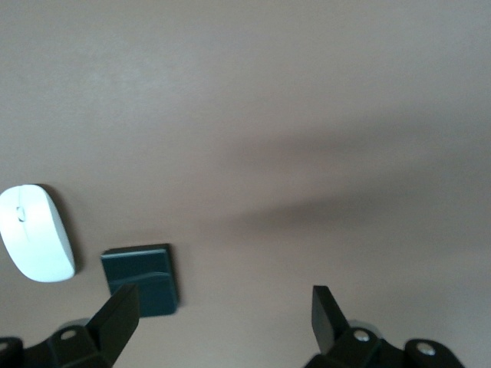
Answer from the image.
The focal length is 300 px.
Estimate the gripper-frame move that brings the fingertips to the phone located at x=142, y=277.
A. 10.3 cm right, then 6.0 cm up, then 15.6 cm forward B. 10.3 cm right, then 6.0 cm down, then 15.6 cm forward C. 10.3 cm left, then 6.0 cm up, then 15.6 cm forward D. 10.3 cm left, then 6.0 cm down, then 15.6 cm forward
D.
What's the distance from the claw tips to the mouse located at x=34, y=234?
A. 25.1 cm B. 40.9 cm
A.
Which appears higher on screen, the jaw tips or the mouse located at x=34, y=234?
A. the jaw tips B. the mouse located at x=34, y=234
B.
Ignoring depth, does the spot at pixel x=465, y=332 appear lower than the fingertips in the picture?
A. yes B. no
A.
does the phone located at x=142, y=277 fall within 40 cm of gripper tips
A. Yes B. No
A.
